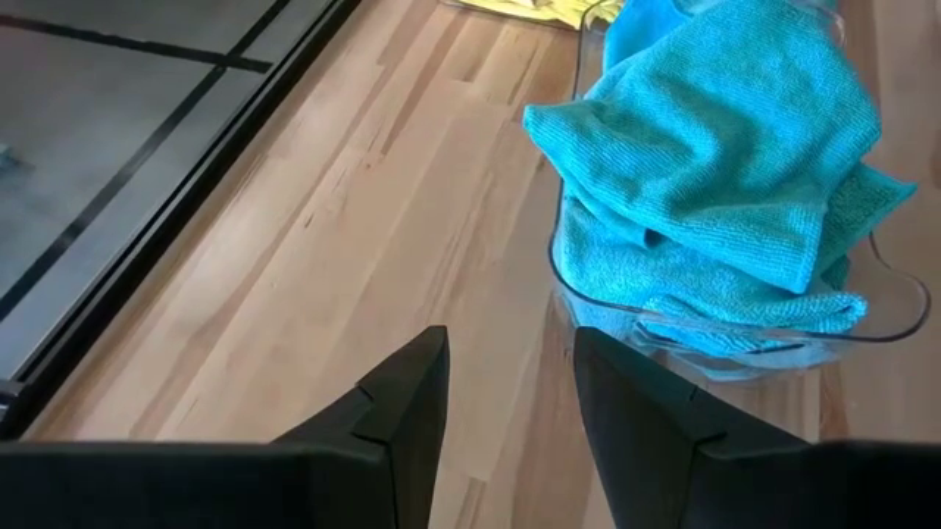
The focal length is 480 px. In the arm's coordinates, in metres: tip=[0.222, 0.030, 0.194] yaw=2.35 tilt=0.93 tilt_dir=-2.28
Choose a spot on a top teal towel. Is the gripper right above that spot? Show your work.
Top teal towel: at (710, 144)
Spot straight below the gripper: (532, 490)
Offset right in the picture ~ 0.107 m
Offset up in the picture ~ 0.148 m
Picture right, in the arm's axes = (cos(yaw), sin(yaw)) = (cos(2.35), sin(2.35)) = (-0.703, 0.711)
Picture up, in the arm's axes = (-sin(yaw), cos(yaw)) = (-0.711, -0.703)
Move = offset right * picture right + offset up * picture up = 0.107 * (-0.703, 0.711) + 0.148 * (-0.711, -0.703) = (-0.180, -0.028) m
Target = tip + move = (0.222, 0.030) + (-0.180, -0.028) = (0.042, 0.002) m
Distance to move = sqrt((-0.180)**2 + (-0.028)**2) = 0.182 m
Lined up (within 0.02 m)? 0.182 >= 0.02, so no
